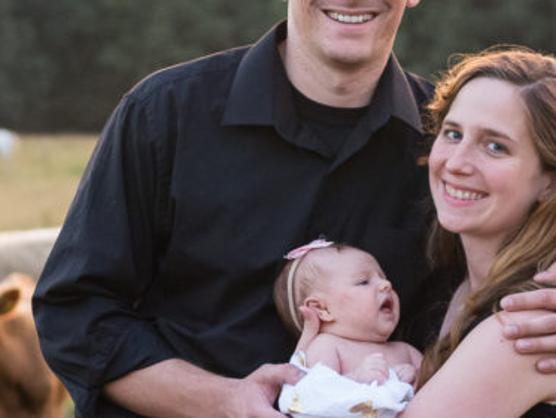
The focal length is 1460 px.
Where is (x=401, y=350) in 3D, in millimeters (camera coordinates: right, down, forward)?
(239, 275, 2889)

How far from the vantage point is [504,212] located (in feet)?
9.21

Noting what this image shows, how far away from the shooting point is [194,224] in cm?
302

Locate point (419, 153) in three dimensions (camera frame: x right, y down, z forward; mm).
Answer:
(301, -119, 3207)

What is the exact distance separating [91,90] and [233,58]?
2434 inches

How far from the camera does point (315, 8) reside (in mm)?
3056

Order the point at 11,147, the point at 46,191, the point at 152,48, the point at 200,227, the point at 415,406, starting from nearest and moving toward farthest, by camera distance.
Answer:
the point at 415,406
the point at 200,227
the point at 46,191
the point at 11,147
the point at 152,48

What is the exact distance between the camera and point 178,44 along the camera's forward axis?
205 ft

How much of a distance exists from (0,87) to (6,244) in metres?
51.8

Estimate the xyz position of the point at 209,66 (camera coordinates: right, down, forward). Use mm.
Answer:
(-148, -305, 3147)

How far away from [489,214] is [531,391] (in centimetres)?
38

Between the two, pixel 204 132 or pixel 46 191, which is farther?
pixel 46 191

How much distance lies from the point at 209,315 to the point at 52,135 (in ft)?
191

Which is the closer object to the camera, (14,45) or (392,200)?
(392,200)

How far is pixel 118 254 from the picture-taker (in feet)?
9.65

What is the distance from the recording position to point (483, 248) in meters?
2.88

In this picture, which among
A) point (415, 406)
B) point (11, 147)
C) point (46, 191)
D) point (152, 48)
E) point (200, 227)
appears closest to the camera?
point (415, 406)

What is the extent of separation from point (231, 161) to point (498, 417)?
2.72 feet

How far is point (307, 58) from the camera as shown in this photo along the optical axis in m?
3.12

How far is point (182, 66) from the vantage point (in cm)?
323

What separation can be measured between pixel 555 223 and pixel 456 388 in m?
0.43

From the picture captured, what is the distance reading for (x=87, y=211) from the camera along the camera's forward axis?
2.98 metres

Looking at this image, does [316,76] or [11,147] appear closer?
[316,76]
